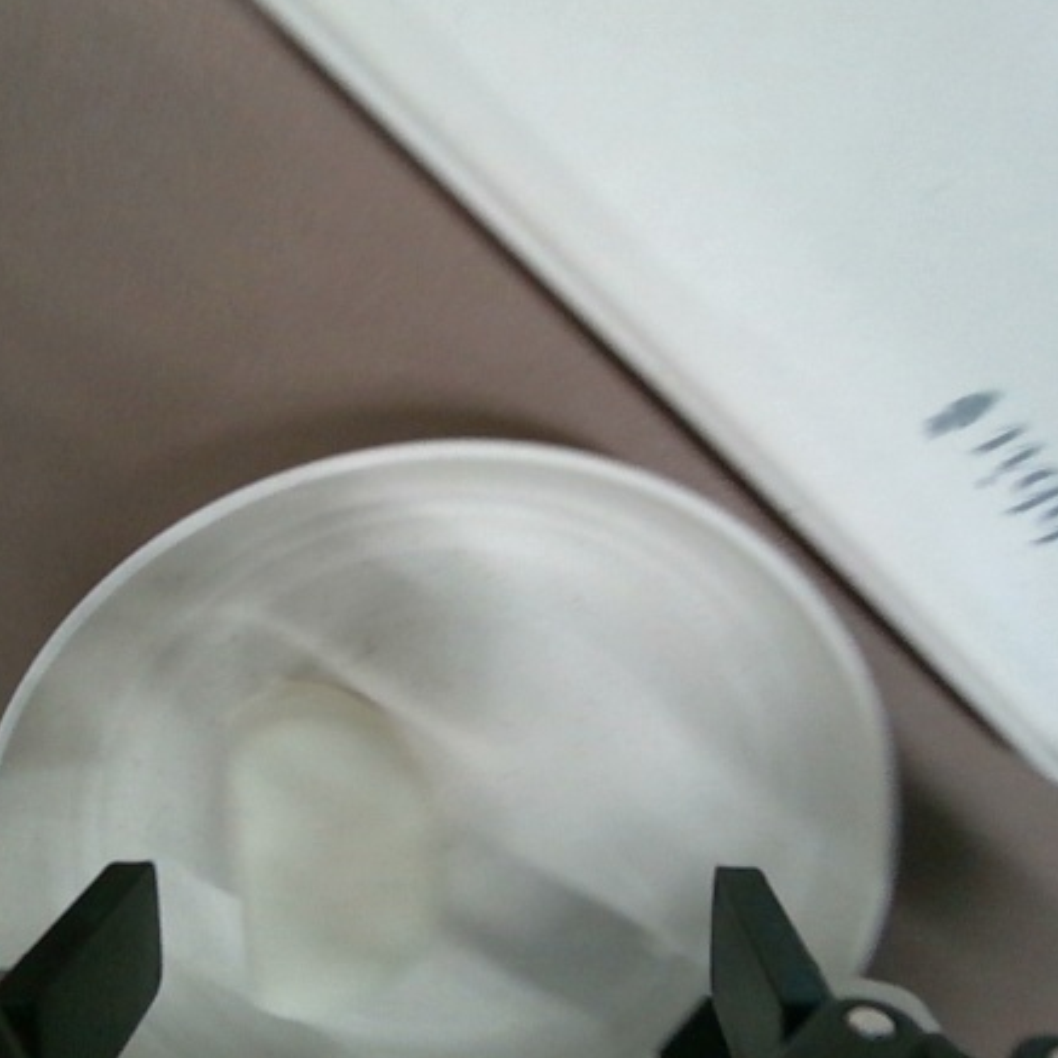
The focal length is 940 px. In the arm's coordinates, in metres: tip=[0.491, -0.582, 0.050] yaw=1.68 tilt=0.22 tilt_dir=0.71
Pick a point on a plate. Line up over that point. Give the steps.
Plate: at (630, 628)
Where the gripper would land: (421, 798)
Offset right in the picture: about 0.046 m
Offset up in the picture: about 0.036 m
Picture right, in the arm's axes = (cos(yaw), sin(yaw)) = (cos(1.68), sin(1.68)) = (-0.109, 0.994)
Picture up, in the arm's axes = (-sin(yaw), cos(yaw)) = (-0.994, -0.109)
Move = offset right * picture right + offset up * picture up = 0.046 * (-0.109, 0.994) + 0.036 * (-0.994, -0.109) = (-0.041, 0.042) m
New position = tip + move = (0.491, -0.582) + (-0.041, 0.042) = (0.450, -0.540) m
Length of the move = sqrt((-0.041)^2 + 0.042^2) = 0.059 m
Lined up to begin with (within 0.02 m)? 0.059 >= 0.02, so no
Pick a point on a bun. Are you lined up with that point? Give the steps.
Bun: at (328, 824)
Where the gripper would land: (421, 798)
Offset right in the picture: about -0.021 m
Offset up in the picture: about -0.004 m
Picture right, in the arm's axes = (cos(yaw), sin(yaw)) = (cos(1.68), sin(1.68)) = (-0.109, 0.994)
Picture up, in the arm's axes = (-sin(yaw), cos(yaw)) = (-0.994, -0.109)
Move = offset right * picture right + offset up * picture up = -0.021 * (-0.109, 0.994) + (-0.004) * (-0.994, -0.109) = (0.006, -0.020) m
New position = tip + move = (0.491, -0.582) + (0.006, -0.020) = (0.497, -0.602) m
Length of the move = sqrt(0.006^2 + (-0.020)^2) = 0.021 m
Lined up (within 0.02 m)? 0.021 >= 0.02, so no
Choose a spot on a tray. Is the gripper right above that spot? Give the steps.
Tray: at (802, 219)
Where the gripper would land: (421, 798)
Offset right in the picture: about 0.080 m
Offset up in the picture: about 0.119 m
Picture right, in the arm's axes = (cos(yaw), sin(yaw)) = (cos(1.68), sin(1.68)) = (-0.109, 0.994)
Picture up, in the arm's axes = (-sin(yaw), cos(yaw)) = (-0.994, -0.109)
Move = offset right * picture right + offset up * picture up = 0.080 * (-0.109, 0.994) + 0.119 * (-0.994, -0.109) = (-0.127, 0.067) m
New position = tip + move = (0.491, -0.582) + (-0.127, 0.067) = (0.364, -0.515) m
Length of the move = sqrt((-0.127)^2 + 0.067^2) = 0.144 m
Lined up (within 0.02 m)? 0.144 >= 0.02, so no
